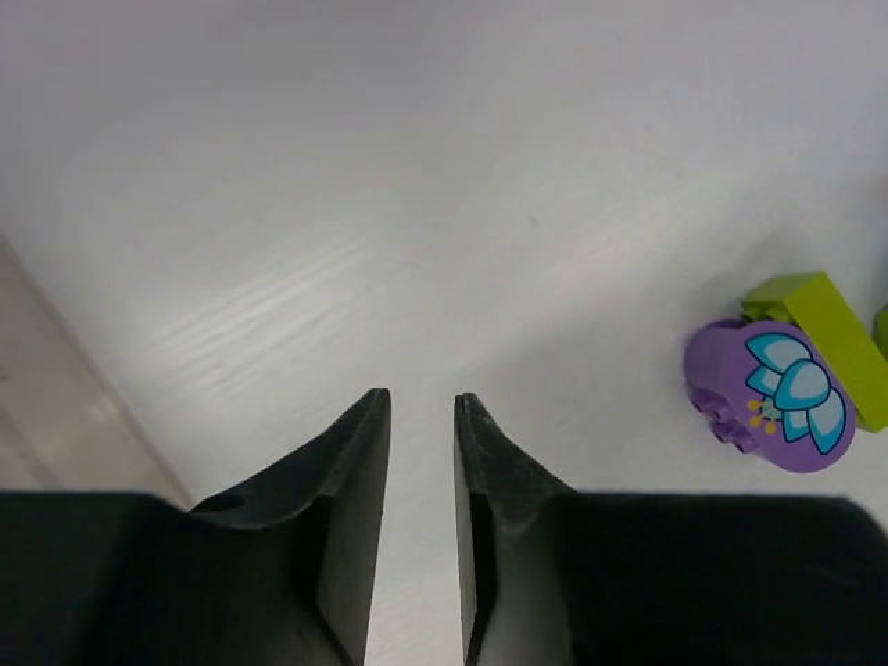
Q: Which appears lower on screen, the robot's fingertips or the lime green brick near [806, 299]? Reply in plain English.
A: In the frame, the robot's fingertips appear lower than the lime green brick near [806, 299].
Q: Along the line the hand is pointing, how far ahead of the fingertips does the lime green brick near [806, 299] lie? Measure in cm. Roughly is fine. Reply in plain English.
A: For the fingertips to be even with the lime green brick near [806, 299], the arm must advance 6 centimeters.
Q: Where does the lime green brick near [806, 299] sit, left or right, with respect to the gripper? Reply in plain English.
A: Relative to the gripper, the lime green brick near [806, 299] is on the right.
